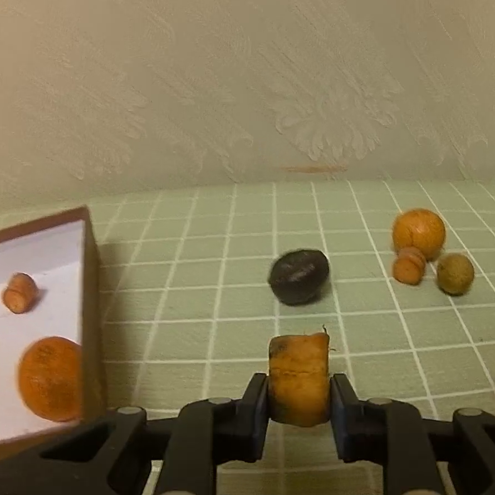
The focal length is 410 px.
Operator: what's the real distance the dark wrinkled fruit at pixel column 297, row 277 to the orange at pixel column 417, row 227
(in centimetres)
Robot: They're about 9.6 centimetres apart.
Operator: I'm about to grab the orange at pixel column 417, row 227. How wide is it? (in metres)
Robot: It's about 0.039 metres across.
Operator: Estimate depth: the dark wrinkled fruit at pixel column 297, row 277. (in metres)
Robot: About 0.243 metres.
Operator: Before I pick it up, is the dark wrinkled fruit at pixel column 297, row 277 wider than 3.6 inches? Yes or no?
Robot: No.
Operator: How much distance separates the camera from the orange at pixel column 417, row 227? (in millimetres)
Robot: Close to 277 millimetres.
